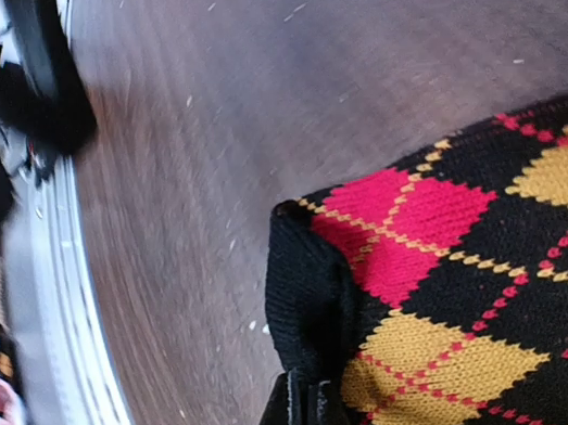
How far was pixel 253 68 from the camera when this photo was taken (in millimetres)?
131

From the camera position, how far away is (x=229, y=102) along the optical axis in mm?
138

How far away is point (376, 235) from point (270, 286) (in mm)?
33

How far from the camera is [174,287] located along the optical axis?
0.150m

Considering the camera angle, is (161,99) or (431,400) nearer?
(431,400)

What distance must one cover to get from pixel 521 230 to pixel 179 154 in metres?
0.134

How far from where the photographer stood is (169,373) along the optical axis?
0.488 feet

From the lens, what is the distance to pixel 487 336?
0.230ft

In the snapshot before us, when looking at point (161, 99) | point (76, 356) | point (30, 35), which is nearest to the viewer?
point (30, 35)

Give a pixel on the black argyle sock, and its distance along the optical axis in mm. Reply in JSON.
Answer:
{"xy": [468, 292], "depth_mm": 74}

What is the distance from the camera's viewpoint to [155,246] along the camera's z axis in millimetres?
162

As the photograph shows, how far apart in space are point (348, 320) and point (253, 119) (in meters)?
0.076

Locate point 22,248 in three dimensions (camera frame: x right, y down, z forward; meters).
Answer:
(-0.308, 0.047, 0.358)

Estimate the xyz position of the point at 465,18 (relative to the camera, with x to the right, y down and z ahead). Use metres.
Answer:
(0.049, -0.052, 0.081)

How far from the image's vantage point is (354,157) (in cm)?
10.1

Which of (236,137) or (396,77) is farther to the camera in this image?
(236,137)

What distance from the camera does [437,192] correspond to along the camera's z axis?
0.081 meters

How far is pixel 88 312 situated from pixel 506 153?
0.239 meters
